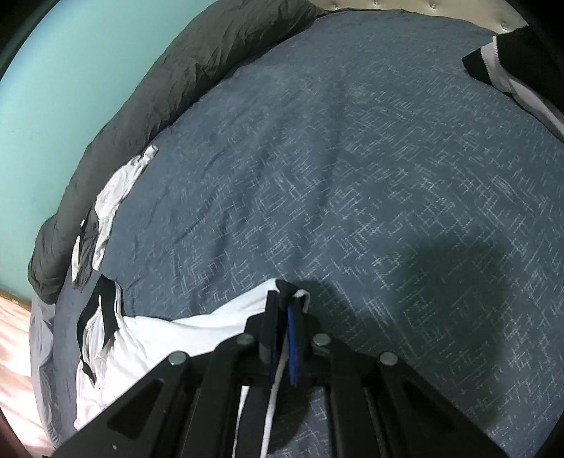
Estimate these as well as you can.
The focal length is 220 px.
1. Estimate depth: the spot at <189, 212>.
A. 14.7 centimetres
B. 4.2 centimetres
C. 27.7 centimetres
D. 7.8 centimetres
C. 27.7 centimetres
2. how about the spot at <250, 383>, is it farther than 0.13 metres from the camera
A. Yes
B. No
B. No
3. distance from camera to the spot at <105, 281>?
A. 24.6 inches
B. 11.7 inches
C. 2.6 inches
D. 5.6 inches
B. 11.7 inches
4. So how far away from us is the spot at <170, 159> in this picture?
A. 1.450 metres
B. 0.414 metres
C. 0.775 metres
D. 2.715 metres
B. 0.414 metres
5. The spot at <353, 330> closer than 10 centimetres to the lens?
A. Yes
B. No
B. No
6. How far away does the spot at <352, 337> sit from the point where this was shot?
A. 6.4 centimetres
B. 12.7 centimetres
B. 12.7 centimetres
